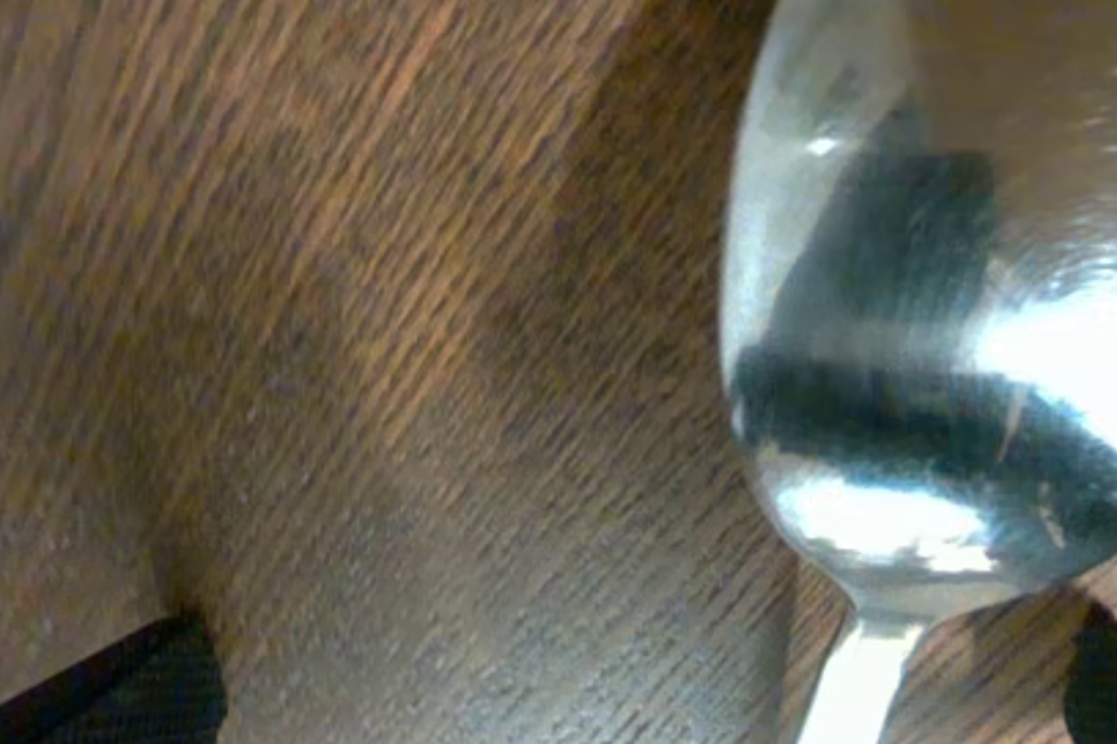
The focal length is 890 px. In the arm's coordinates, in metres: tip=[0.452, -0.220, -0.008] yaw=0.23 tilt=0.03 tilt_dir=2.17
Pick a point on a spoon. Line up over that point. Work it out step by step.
Spoon: at (1016, 204)
Where the gripper would land: (632, 662)
Error right in the image ~ 0.028 m
Error up in the image ~ 0.053 m
Image right, in the arm's axes = (cos(yaw), sin(yaw)) = (cos(0.23), sin(0.23)) = (0.974, 0.228)
Image up, in the arm's axes = (-sin(yaw), cos(yaw)) = (-0.228, 0.974)
Move = error right * image right + error up * image up = 0.028 * (0.974, 0.228) + 0.053 * (-0.228, 0.974) = (0.015, 0.058) m
Goal = tip + move = (0.452, -0.220) + (0.015, 0.058) = (0.467, -0.162) m
Distance to move = sqrt(0.015**2 + 0.058**2) = 0.060 m
Already lined up (within 0.02 m)? 0.060 >= 0.02, so no
